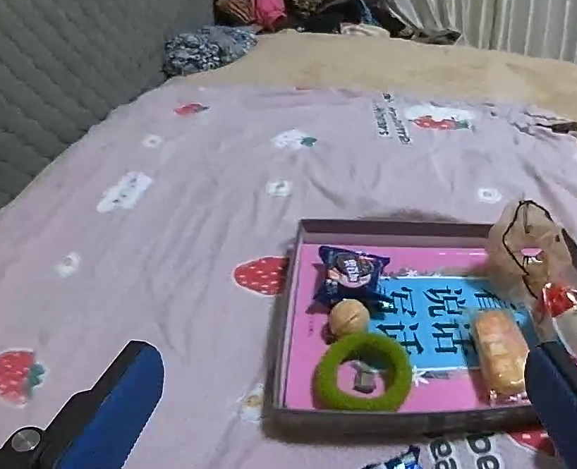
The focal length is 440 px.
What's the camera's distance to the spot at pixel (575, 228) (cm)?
Approximately 45.2 cm
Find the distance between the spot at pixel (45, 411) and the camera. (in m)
Approximately 0.285 m
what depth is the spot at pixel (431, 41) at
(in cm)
Approximately 205.9 cm
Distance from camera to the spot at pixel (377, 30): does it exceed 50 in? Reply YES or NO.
YES
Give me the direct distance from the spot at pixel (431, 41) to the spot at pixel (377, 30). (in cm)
Approximately 53.8 cm
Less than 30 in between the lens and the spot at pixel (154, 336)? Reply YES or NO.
YES
